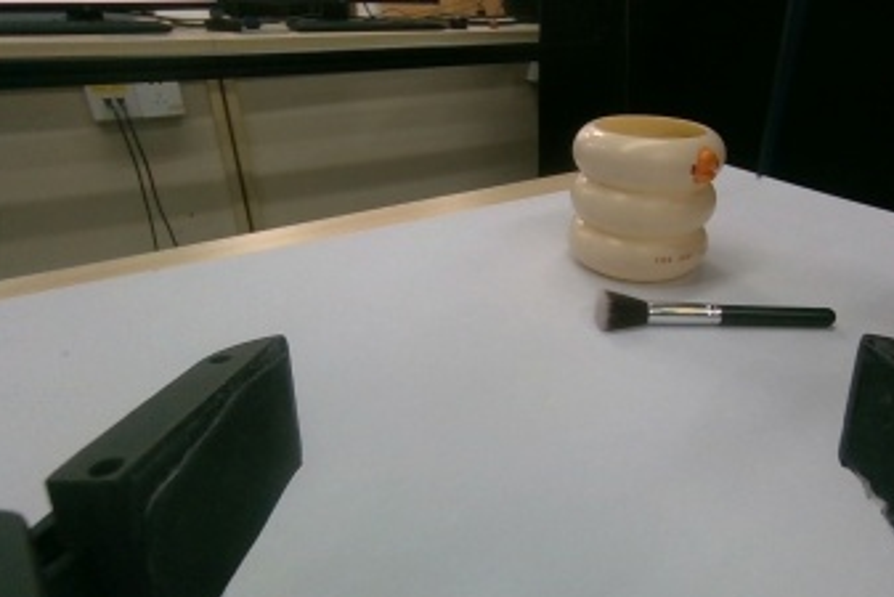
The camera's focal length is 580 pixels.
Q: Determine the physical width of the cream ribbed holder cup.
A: Approx. 9.6 cm.
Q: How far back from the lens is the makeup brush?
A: Approx. 34.8 cm.
